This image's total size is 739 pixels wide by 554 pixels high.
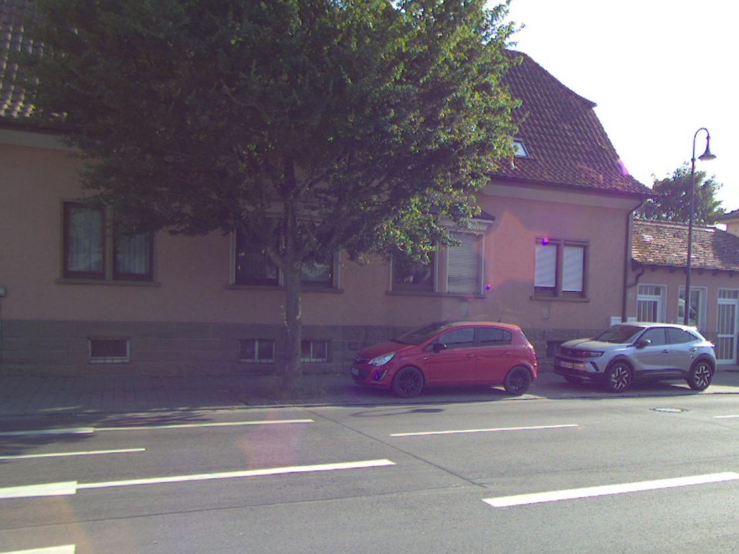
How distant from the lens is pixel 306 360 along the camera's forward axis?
1550cm

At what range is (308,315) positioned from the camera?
51.1ft

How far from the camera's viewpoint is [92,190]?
474 inches

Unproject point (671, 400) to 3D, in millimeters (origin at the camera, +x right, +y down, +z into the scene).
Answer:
(5859, 2287, 12179)

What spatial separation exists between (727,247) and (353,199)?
14.8 metres

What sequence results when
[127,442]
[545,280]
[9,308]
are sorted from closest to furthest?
1. [127,442]
2. [9,308]
3. [545,280]

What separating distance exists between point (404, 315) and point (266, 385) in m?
4.83

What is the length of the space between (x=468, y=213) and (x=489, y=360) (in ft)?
15.3

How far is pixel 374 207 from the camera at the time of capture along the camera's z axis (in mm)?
13412

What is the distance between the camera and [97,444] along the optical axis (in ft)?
24.5

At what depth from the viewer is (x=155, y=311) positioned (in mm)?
14715

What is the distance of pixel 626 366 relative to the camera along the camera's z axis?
14.6 meters

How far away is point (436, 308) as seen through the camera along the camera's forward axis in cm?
1651

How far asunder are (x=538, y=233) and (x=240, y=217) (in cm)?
879

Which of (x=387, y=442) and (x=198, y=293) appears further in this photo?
(x=198, y=293)

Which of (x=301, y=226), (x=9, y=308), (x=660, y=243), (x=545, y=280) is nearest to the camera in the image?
(x=301, y=226)

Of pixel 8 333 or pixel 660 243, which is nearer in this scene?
pixel 8 333

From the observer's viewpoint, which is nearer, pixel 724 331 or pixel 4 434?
pixel 4 434

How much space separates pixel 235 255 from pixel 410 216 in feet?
14.2

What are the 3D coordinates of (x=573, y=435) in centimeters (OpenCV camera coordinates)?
(265, 197, 818)

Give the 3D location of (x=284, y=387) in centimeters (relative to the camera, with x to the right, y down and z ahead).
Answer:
(-159, 203, 1255)

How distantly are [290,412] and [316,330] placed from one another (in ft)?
18.0

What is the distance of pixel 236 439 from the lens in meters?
7.86
